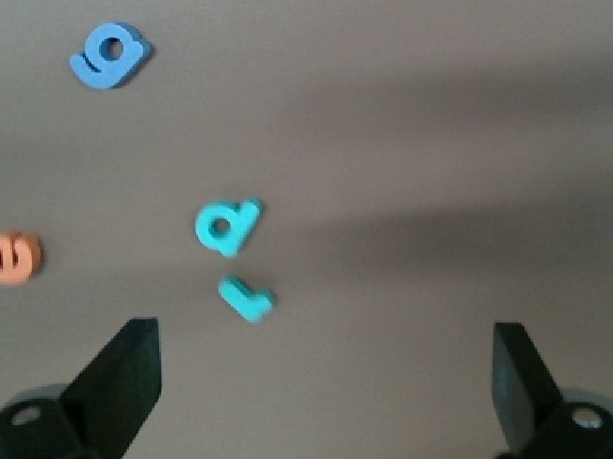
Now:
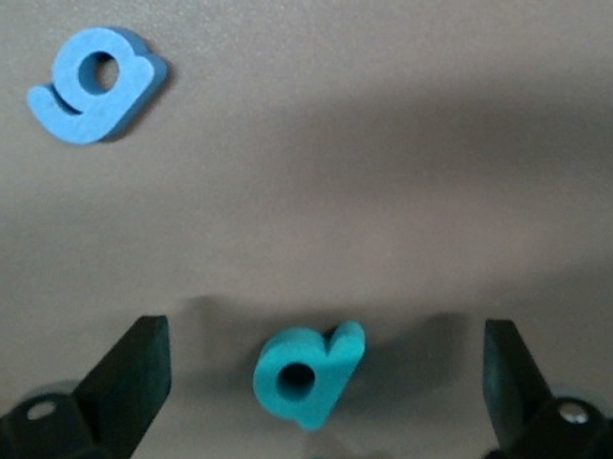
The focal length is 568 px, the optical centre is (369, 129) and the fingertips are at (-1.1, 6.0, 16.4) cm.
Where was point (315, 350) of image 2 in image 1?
[231, 211]
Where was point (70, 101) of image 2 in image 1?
[95, 64]
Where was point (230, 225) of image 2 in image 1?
[185, 139]
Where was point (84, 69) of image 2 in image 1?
[103, 46]
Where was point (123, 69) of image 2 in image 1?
[126, 48]
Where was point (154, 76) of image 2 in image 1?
[143, 53]
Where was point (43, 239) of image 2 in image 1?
[75, 143]
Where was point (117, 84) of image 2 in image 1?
[122, 56]
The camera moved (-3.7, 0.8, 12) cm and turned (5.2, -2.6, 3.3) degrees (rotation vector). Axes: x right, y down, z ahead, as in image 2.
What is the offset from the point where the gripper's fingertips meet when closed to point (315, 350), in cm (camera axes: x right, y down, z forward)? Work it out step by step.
Match in image 1: (231, 211)
Lens distortion: small
Corrected for the turn = (231, 211) rotated by (-5.2, 2.6, -3.3) degrees = (262, 271)
Disparity in y = 271 - 350 = -79 px
Pixels from centre = 271 - 129 = 142 px
Depth = (focal length * move down - pixels from centre * move ahead) / disparity = (568 * 0.8 - 142 * 12) / (-79) = (454.4 - 1704) / (-79) = -1249.6 / (-79) = 15.8 cm
Right of the camera = (x - centre x) * depth / focal length = (315 - 369) * 15.8 / 568 = -1.5 cm
Down from the camera = (y - centre y) * depth / focal length = (350 - 129) * 15.8 / 568 = 6.1 cm
Offset = (right, down, depth) - fingertips = (-1.5, 6.1, 15.8) - (-1.1, 6.0, 16.4) = (-0.4, 0.1, -0.6) cm
Would closing now pinch that exact spot? yes
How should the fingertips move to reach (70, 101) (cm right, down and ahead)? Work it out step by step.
Match in image 1: (95, 64)
Lens distortion: small
Corrected for the turn = (95, 64) rotated by (-5.2, 2.6, -3.3) degrees = (126, 131)
Disparity in x = 126 - 70 = 56 px
Pixels from centre = 126 - 369 = -243 px
Depth = (focal length * move right - pixels from centre * move ahead) / disparity = (568 * (-3.7) - (-243) * 12) / 56 = (-2101.6 - (-2916)) / 56 = 814.4 / 56 = 14.5 cm
Right of the camera = (x - centre x) * depth / focal length = (70 - 369) * 14.5 / 568 = -7.6 cm
Down from the camera = (y - centre y) * depth / focal length = (101 - 129) * 14.5 / 568 = -0.7 cm
Offset = (right, down, depth) - fingertips = (-7.6, -0.7, 14.5) - (-1.1, 6.0, 16.4) = (-6.5, -6.7, -1.9) cm
Would closing now pinch that exact spot? no
